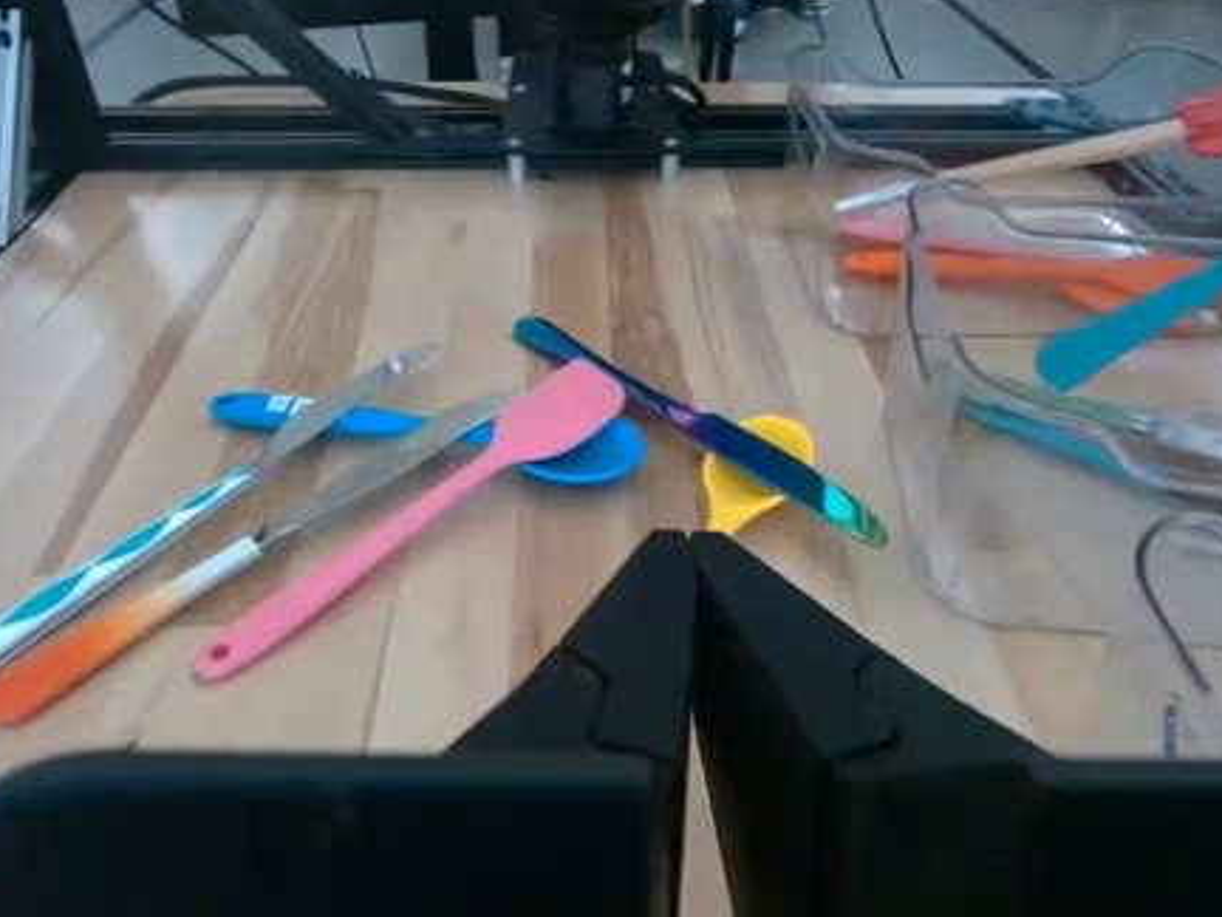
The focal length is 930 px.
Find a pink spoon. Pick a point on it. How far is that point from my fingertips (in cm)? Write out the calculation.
Where the fingertips would meet: pixel (692, 567), depth ~ 10.9 cm
Pink spoon: pixel (555, 417), depth ~ 40.2 cm
Ahead = object depth - fingertip depth = 40.2 - 10.9 = 29.3 cm
Right of the fingertips ~ -3.1 cm
Down from the fingertips ~ -1.5 cm
Straight-line distance = sqrt(ahead**2 + right**2 + down**2) = sqrt(29.3**2 + (-3.1)**2 + (-1.5)**2) = 29.5 cm
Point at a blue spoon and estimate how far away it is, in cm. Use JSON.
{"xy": [247, 408], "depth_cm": 41.9}
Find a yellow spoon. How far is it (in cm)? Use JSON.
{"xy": [736, 496], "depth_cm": 37.8}
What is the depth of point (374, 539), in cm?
35.9
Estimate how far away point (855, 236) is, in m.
0.550
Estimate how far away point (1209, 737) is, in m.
0.305
